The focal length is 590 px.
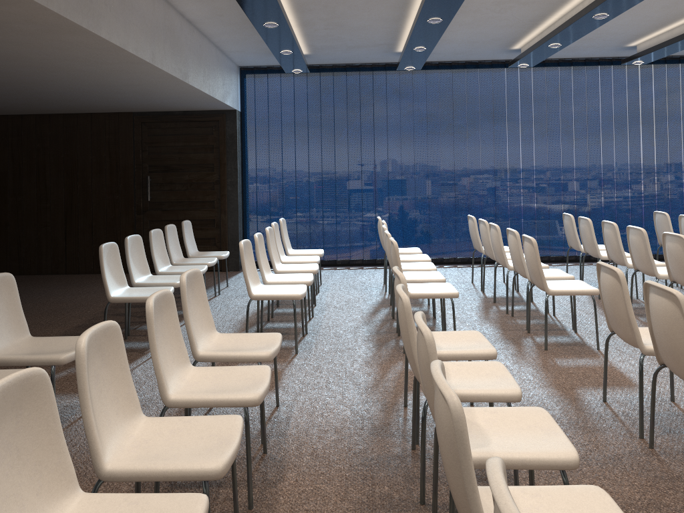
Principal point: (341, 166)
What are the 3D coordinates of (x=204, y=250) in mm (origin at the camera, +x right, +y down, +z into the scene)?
(-2101, 1280, 8917)

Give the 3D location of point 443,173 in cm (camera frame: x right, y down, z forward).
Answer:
(156, 11, 904)

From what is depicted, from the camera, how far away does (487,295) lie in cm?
681

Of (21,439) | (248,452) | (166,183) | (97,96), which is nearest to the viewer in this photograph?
(21,439)

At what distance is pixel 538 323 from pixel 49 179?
7.30 m

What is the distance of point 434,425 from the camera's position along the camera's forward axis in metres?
3.35

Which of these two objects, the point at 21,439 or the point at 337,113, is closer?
the point at 21,439

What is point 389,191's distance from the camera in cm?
905

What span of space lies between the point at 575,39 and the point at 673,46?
1.50 m

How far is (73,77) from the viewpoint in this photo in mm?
5821

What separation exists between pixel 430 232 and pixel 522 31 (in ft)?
11.0

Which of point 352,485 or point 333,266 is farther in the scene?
point 333,266

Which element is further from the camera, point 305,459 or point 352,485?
point 305,459

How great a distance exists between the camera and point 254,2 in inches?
196

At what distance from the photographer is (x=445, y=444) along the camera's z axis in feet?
5.01

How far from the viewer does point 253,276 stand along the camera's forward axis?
5145 mm

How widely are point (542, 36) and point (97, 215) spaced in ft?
22.5

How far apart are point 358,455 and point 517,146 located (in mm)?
6821

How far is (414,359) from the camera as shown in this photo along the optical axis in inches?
103

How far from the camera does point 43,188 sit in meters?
8.94

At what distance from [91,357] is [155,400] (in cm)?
188

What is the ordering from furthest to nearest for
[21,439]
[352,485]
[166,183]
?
[166,183] → [352,485] → [21,439]

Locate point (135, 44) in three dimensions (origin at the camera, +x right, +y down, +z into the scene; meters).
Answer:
(-1.70, -1.00, 4.82)
